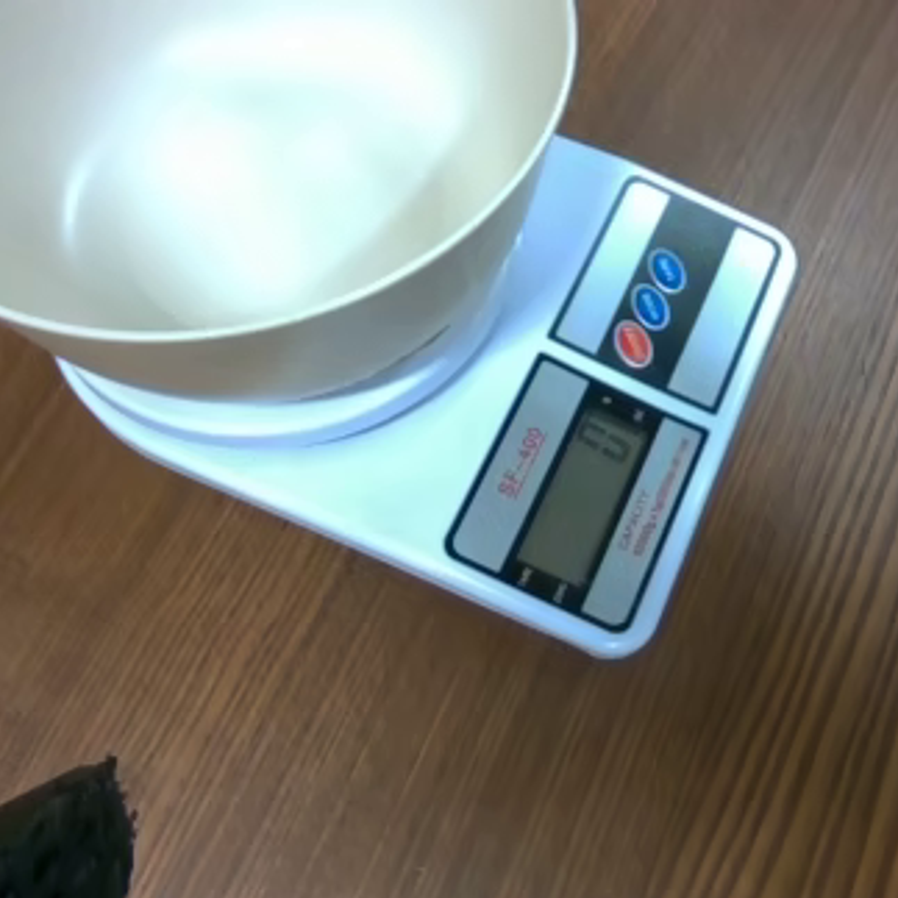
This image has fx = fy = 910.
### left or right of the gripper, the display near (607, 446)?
right

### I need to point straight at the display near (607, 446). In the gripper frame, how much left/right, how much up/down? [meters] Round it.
right: 0.01 metres, down: 0.03 metres

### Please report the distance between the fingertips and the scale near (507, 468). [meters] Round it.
~0.17 metres

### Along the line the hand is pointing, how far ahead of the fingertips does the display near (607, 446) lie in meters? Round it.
~0.17 metres

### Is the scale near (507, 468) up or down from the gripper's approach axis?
down

